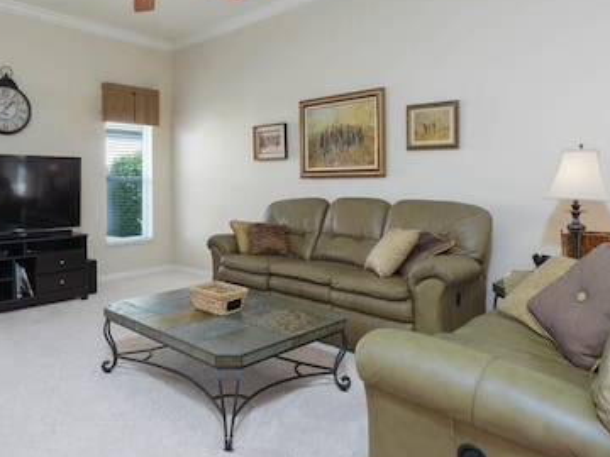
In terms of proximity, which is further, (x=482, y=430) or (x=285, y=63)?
(x=285, y=63)

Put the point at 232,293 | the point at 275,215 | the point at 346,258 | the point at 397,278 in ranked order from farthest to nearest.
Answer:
the point at 275,215
the point at 346,258
the point at 397,278
the point at 232,293

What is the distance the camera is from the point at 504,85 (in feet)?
11.9

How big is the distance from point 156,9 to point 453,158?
3.29 meters

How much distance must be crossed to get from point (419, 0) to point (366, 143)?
4.01ft

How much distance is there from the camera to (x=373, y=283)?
10.7 ft

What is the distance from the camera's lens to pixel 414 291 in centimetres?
311

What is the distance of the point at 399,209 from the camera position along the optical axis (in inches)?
156

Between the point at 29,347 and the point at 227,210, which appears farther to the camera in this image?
the point at 227,210

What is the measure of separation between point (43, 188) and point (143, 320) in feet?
8.62

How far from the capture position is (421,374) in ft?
4.64

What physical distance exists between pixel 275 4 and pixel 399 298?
10.8 ft

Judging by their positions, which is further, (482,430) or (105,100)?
(105,100)

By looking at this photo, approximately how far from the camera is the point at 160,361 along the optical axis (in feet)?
10.1

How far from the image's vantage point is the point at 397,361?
4.79 ft

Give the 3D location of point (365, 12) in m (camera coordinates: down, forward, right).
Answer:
(-1.92, 4.26, 0.52)

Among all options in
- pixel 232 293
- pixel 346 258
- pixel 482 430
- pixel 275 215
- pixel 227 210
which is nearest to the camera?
pixel 482 430

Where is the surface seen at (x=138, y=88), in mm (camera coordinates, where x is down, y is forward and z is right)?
(-1668, 5486, -1994)

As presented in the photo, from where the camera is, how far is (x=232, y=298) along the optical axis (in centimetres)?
279

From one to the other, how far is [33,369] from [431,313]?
96.1 inches

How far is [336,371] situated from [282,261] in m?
1.31

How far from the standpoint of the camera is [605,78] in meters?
3.24

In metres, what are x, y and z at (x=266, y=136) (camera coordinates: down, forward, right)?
(-0.99, 5.10, -0.42)
